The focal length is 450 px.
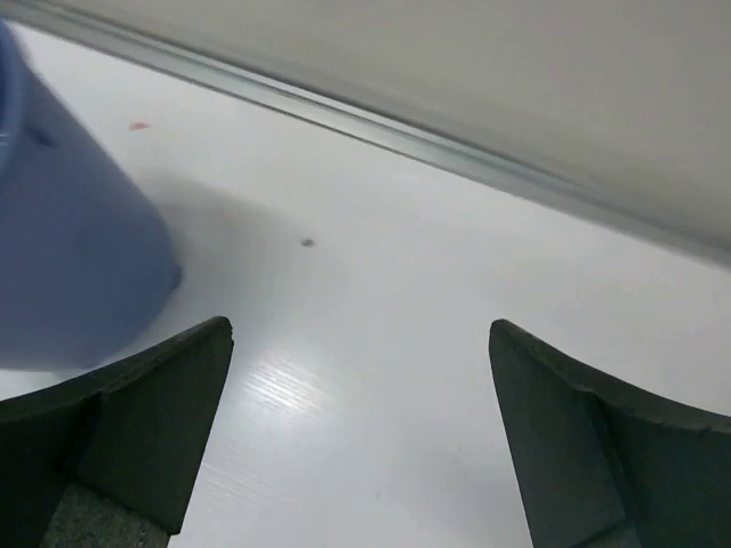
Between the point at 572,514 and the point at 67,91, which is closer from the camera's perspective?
the point at 572,514

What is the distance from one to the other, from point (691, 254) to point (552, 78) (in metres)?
0.25

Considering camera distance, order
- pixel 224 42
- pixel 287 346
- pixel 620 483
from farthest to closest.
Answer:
pixel 224 42
pixel 287 346
pixel 620 483

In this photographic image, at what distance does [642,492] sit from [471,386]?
15.59 inches

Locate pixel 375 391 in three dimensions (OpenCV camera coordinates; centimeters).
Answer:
(-0.1, 12.0, 44.7)

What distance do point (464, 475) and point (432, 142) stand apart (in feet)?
1.20

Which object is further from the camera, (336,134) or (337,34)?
(336,134)

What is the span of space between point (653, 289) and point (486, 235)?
186mm

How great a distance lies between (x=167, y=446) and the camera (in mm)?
104

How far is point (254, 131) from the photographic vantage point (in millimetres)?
543

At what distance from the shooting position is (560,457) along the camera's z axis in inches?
3.58

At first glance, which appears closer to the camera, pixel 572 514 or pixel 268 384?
pixel 572 514

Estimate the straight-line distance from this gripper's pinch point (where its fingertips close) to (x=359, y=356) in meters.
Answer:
0.32

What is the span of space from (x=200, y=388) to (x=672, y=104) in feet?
1.46

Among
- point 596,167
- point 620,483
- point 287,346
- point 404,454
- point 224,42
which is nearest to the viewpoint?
point 620,483

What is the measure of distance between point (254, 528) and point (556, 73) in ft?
1.66

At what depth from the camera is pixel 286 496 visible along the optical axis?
420 millimetres

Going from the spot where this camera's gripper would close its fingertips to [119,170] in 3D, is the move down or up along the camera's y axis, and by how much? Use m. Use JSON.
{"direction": "up", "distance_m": 0.103}

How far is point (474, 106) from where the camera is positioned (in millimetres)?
494

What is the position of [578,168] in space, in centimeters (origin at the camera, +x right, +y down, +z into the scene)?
(23.5, -11.9, 51.7)

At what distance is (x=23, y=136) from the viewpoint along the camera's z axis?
0.24 metres

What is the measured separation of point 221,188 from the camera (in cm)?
52.0

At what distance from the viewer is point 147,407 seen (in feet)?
0.31

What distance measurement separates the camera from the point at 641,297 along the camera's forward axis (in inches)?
18.57

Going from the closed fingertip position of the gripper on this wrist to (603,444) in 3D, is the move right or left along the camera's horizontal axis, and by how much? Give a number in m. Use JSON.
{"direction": "right", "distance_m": 0.044}

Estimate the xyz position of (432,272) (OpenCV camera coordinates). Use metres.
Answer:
(0.061, 0.002, 0.484)

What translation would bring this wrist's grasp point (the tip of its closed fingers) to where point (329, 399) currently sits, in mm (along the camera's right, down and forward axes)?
(-40, 109, 297)
